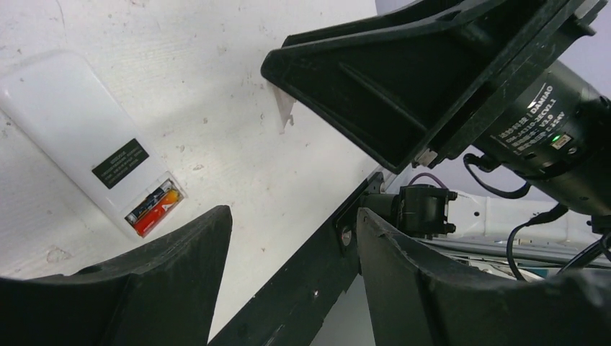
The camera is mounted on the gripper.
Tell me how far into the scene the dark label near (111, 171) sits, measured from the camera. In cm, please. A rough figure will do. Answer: 21 cm
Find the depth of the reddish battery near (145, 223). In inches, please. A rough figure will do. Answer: 9 in
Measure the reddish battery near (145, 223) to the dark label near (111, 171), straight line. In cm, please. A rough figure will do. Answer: 5 cm
